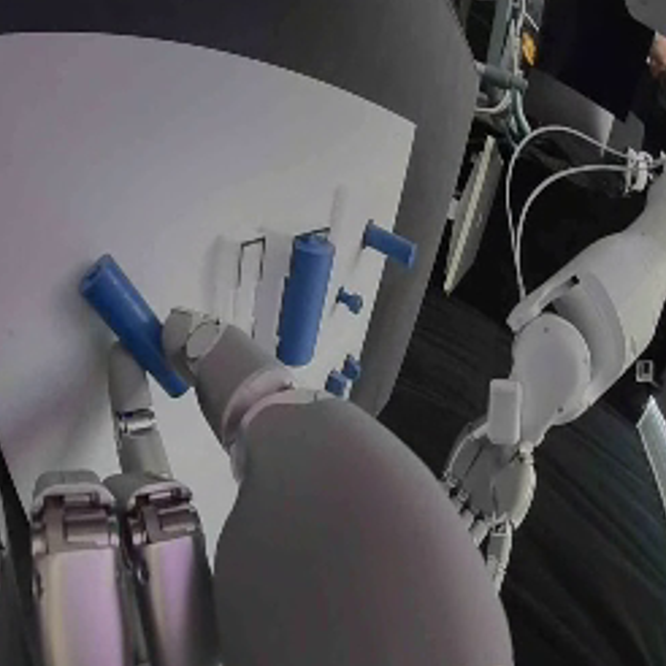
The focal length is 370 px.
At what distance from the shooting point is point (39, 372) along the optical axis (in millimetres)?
94

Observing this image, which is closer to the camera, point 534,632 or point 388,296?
point 388,296

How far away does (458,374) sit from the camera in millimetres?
1893

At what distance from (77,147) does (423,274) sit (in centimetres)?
66.5

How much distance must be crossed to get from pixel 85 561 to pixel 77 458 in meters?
0.089

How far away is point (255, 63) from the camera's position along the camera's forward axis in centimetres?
15.2

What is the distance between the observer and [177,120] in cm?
12.3

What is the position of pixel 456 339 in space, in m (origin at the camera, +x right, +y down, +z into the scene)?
(0.751, 0.012, 2.220)

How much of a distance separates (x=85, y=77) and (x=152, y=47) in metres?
0.028

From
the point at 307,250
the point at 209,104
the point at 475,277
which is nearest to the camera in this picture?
the point at 209,104

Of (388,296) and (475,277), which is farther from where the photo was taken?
(475,277)

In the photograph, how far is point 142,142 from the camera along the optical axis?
11.1 cm

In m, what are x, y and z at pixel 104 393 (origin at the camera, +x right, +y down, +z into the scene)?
(-0.090, 0.017, 0.123)

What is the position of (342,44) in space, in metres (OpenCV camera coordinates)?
(0.014, -0.146, 0.214)

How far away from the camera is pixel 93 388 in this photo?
118 millimetres

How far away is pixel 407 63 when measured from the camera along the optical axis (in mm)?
317

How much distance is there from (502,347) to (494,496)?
7.395 feet

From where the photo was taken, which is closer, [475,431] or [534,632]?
[475,431]

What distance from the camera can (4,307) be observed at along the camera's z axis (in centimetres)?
7.8

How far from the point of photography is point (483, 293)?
279.8cm

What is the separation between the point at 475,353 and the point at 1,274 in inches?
90.66

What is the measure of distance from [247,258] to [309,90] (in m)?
0.087

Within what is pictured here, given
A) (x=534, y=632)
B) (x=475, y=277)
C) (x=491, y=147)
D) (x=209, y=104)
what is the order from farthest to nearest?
(x=475, y=277) > (x=491, y=147) > (x=534, y=632) > (x=209, y=104)
